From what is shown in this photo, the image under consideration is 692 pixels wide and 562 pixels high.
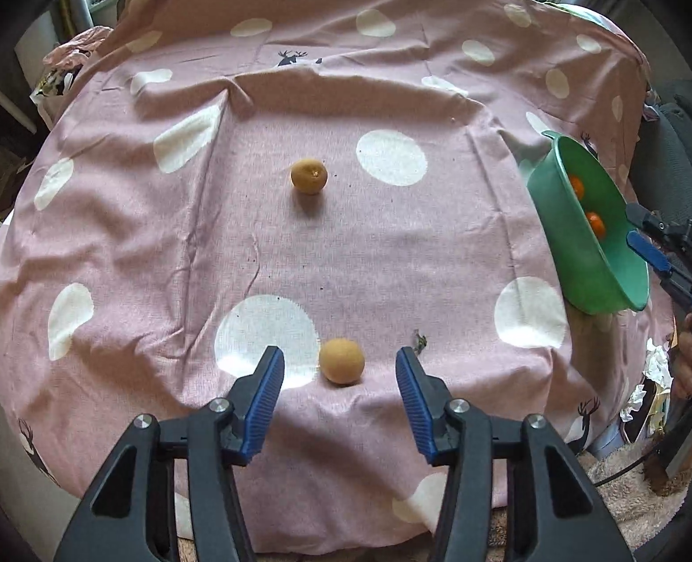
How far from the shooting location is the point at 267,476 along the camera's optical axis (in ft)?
0.403

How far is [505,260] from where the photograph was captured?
0.202 m

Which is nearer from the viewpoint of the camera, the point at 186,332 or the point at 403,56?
the point at 186,332

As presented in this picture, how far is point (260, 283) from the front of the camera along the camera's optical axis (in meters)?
0.173

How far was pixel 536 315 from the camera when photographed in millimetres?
183

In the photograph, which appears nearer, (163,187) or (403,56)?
(163,187)

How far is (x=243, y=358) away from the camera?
0.156m

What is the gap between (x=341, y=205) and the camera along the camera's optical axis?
0.203 metres

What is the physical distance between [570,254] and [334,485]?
0.819 feet

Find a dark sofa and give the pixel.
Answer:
(676, 141)

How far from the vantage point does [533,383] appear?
0.148m

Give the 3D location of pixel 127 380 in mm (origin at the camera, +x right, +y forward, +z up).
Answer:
(-143, 127, -64)

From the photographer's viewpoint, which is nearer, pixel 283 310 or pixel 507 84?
pixel 283 310

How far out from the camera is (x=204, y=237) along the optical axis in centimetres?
16.1

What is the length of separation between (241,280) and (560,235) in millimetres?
257

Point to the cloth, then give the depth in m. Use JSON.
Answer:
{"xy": [388, 243], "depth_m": 0.199}

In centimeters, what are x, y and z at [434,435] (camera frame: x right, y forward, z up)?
(2.6, 6.7, -4.5)

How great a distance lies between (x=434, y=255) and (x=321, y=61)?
0.759ft

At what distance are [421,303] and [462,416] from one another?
123 millimetres
